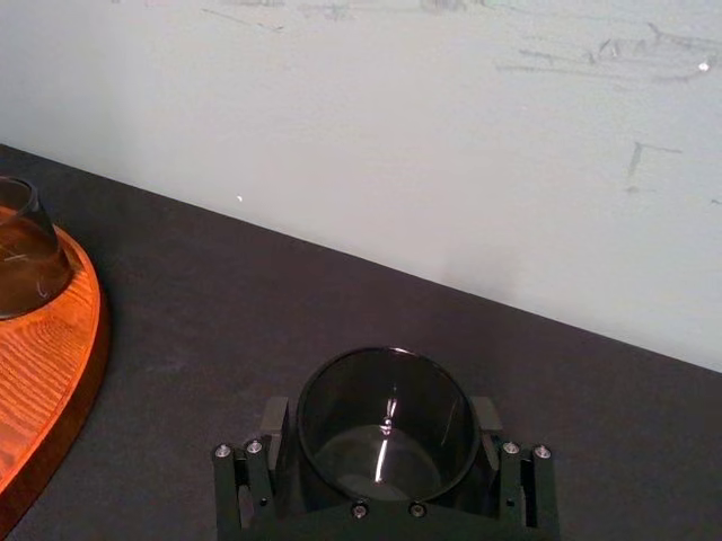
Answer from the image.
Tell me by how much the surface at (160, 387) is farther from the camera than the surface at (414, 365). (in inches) 2.0 inches
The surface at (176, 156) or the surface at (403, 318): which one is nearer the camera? the surface at (403, 318)
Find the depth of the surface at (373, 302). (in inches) 12.1 inches
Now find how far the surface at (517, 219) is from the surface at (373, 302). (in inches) 4.3 inches
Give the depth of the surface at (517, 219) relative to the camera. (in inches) 11.2 inches
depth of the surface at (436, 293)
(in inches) 12.6 inches
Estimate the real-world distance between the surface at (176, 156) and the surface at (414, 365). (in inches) 11.3 inches
